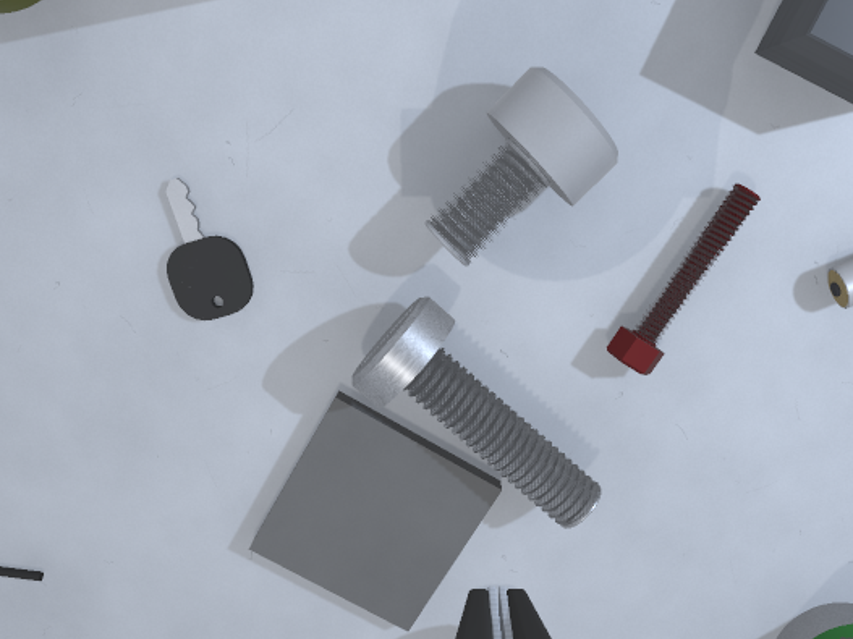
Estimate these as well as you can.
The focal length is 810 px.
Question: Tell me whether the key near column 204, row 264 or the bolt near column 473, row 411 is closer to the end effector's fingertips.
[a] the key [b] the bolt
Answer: b

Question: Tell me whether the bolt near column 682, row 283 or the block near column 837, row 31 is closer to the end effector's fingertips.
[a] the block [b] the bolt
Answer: b

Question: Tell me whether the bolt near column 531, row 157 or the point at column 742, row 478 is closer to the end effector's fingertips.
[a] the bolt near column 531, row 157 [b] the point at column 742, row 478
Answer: a

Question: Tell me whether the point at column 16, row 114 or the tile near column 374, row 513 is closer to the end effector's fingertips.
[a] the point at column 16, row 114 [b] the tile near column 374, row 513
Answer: b

